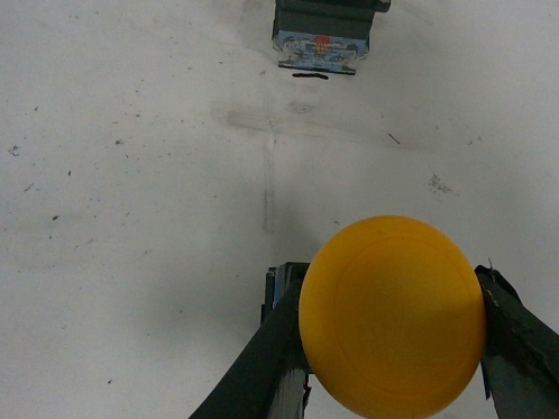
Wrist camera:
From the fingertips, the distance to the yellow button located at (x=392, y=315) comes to 1.8 cm.
